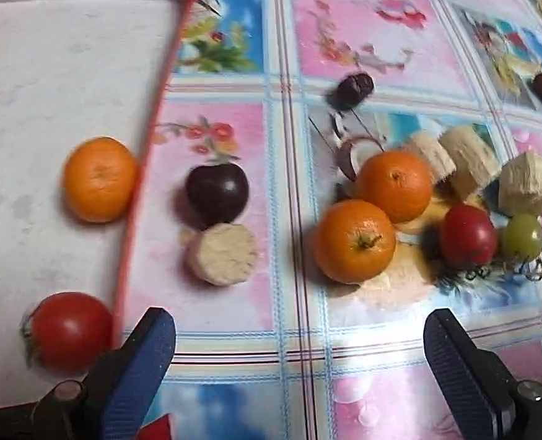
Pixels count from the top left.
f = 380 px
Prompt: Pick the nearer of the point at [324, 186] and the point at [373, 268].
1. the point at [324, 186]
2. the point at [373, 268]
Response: 2.

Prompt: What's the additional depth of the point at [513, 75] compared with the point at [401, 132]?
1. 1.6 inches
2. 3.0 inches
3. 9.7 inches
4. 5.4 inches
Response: 1.

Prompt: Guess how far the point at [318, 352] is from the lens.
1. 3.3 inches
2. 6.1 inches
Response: 2.

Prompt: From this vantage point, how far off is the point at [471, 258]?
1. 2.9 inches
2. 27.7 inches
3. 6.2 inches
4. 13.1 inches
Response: 3.

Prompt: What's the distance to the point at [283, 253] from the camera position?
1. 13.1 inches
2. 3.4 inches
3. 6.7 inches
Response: 3.

